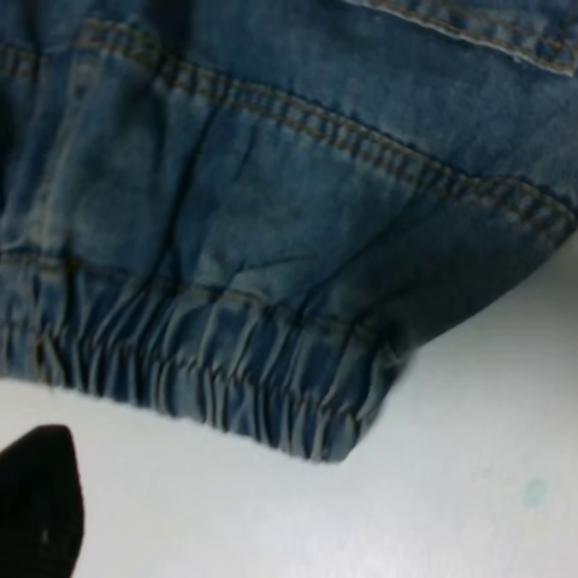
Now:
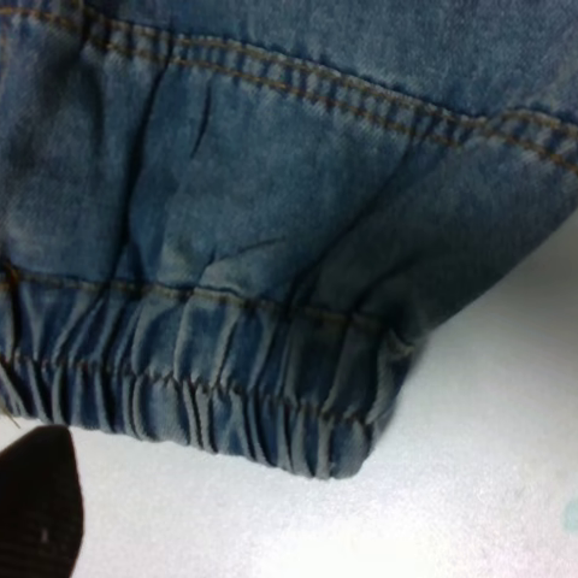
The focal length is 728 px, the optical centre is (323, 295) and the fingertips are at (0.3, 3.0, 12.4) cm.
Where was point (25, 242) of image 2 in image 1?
[87, 236]
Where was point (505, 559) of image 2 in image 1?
[472, 529]
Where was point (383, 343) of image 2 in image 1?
[378, 352]
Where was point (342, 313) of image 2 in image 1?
[347, 324]
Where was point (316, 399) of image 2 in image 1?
[317, 394]
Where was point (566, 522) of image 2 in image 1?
[526, 498]
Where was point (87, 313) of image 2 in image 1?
[129, 302]
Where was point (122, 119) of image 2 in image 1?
[179, 144]
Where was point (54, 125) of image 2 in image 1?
[124, 142]
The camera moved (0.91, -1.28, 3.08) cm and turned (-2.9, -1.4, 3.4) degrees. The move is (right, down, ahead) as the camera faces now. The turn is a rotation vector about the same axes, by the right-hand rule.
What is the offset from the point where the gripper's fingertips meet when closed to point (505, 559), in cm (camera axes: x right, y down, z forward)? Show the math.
Match in image 1: (472, 529)
Lens distortion: small
Corrected for the turn = (472, 529) rotated by (2.9, 1.4, -3.4) degrees = (501, 481)
Parallax in y = 481 - 559 = -78 px
Pixels from centre = 481 - 295 = 186 px
Depth = (focal length × move down - pixels from centre × move ahead) / parallax = (728 × (-1.28) - 186 × 3.08) / (-78) = (-931.84 - 572.88) / (-78) = -1504.72 / (-78) = 19.3 cm
Right of the camera = (x - centre x) × depth / focal length = (505 - 323) × 19.3 / 728 = 4.8 cm
Down from the camera = (y - centre y) × depth / focal length = (559 - 295) × 19.3 / 728 = 7.0 cm
From the fingertips = (right, down, depth) - fingertips = (4.8, 7.0, 19.3) - (0.3, 3.0, 12.4) = (4.5, 4.0, 6.9) cm
Between the fingers? no
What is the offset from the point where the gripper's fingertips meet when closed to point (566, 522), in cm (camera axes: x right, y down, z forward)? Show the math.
Match in image 1: (526, 498)
Lens distortion: small
Corrected for the turn = (526, 498) rotated by (2.9, 1.4, -3.4) degrees = (553, 447)
Parallax in y = 447 - 522 = -75 px
Pixels from centre = 447 - 295 = 152 px
Depth = (focal length × move down - pixels from centre × move ahead) / parallax = (728 × (-1.28) - 152 × 3.08) / (-75) = (-931.84 - 468.16) / (-75) = -1400 / (-75) = 18.7 cm
Right of the camera = (x - centre x) × depth / focal length = (566 - 323) × 18.7 / 728 = 6.2 cm
Down from the camera = (y - centre y) × depth / focal length = (522 - 295) × 18.7 / 728 = 5.8 cm
From the fingertips = (right, down, depth) - fingertips = (6.2, 5.8, 18.7) - (0.3, 3.0, 12.4) = (5.9, 2.8, 6.3) cm
Between the fingers? no
